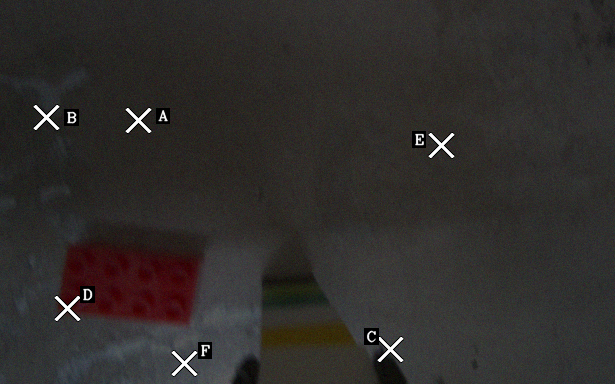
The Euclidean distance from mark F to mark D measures 67 mm.
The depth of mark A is 193 mm.
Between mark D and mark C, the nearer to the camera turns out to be mark D.
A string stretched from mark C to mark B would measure 240 mm.
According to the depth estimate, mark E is 217 mm from the camera.
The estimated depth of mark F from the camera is 193 mm.
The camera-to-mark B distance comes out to 186 mm.
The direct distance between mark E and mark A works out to 189 mm.
